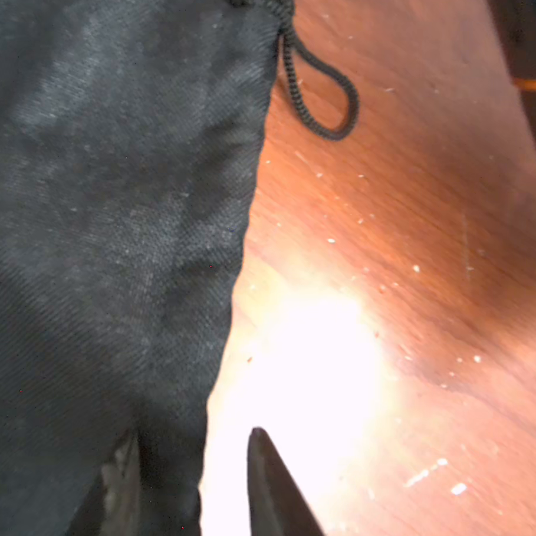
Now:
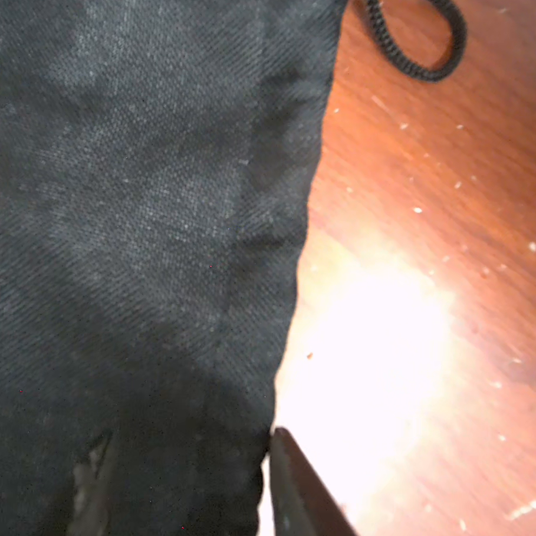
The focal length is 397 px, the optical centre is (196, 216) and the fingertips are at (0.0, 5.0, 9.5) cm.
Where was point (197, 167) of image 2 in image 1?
[141, 198]
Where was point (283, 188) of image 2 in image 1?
[219, 217]
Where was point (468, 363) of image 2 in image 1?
[372, 361]
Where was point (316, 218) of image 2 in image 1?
[253, 247]
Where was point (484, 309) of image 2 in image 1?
[382, 318]
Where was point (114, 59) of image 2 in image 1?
[74, 105]
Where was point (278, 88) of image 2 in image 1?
[217, 135]
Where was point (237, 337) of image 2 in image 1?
[169, 361]
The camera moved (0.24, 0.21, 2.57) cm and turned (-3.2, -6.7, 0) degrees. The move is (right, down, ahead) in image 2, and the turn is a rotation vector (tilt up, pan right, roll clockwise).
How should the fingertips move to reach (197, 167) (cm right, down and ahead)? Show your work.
Match in image 1: (141, 198)
Lens distortion: small, but non-square pixels can throw off triangulation
Depth by eye ≈ 10.4 cm
Right of the camera = (x − centre x) × depth ÷ focal length = (197 − 196) × 10.4 ÷ 397 = 0.0 cm
Down from the camera = (y − centre y) × depth ÷ focal length = (167 − 216) × 10.4 ÷ 397 = -1.3 cm
From the fingertips = (right, down, depth) − fingertips = (0.0, -1.3, 10.4) − (0.0, 5.0, 9.5) = (0.0, -6.3, 0.9) cm
If I closed now, would that point be between the fingertips? no
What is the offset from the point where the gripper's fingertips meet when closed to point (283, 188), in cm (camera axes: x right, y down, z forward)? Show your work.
Match in image 1: (219, 217)
Lens distortion: small, but non-square pixels can throw off triangulation
Depth by eye ≈ 10.5 cm
Right of the camera = (x − centre x) × depth ÷ focal length = (283 − 196) × 10.5 ÷ 397 = 2.3 cm
Down from the camera = (y − centre y) × depth ÷ focal length = (188 − 216) × 10.5 ÷ 397 = -0.7 cm
From the fingertips = (right, down, depth) − fingertips = (2.3, -0.7, 10.5) − (0.0, 5.0, 9.5) = (2.3, -5.7, 1.0) cm
If I closed now, would that point be between the fingertips? no
